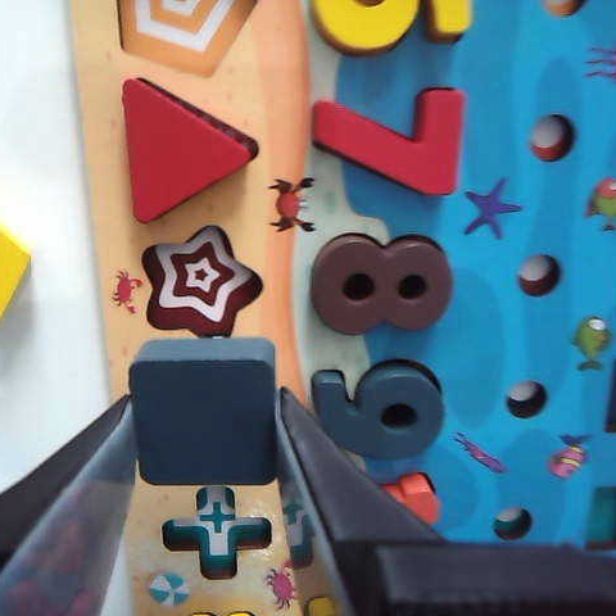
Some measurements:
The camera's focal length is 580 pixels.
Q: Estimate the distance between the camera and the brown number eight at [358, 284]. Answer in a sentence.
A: The camera is 16.4 centimetres from the brown number eight at [358, 284].
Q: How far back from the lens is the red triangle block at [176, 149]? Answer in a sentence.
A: That's 15.0 centimetres.
